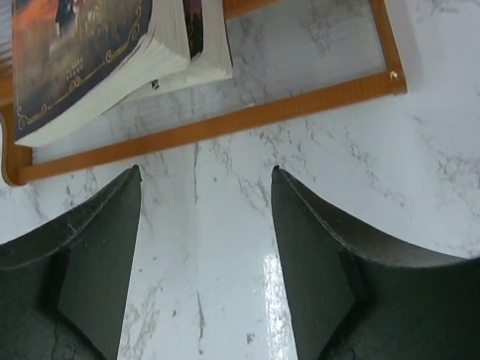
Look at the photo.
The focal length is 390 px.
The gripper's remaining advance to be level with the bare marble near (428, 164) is 4.0 in.
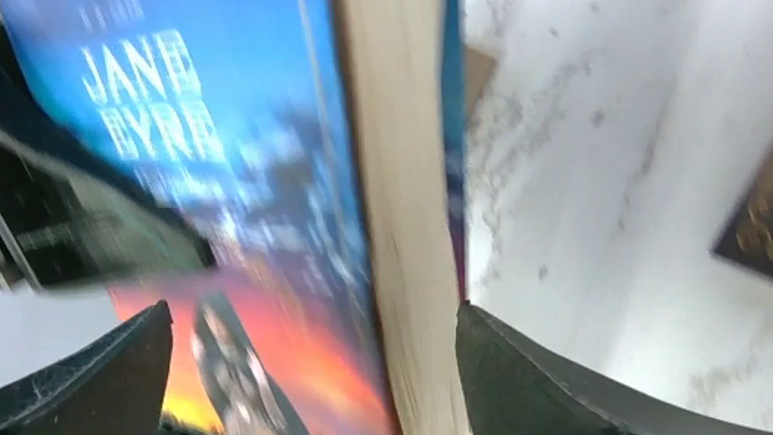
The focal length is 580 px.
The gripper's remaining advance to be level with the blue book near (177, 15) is 2.0 in.
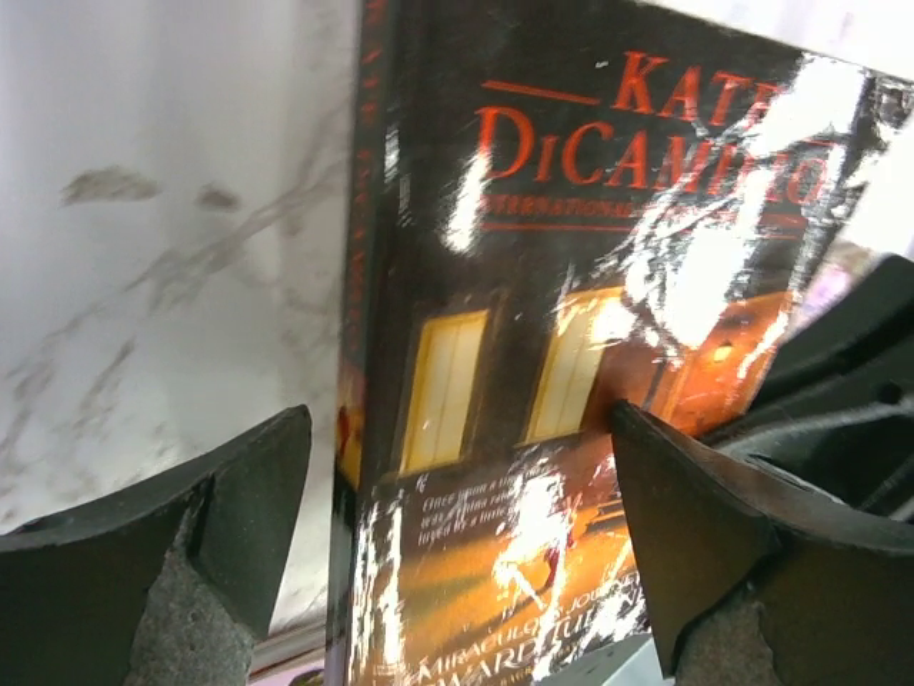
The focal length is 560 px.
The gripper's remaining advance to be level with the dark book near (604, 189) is 0.6 in.
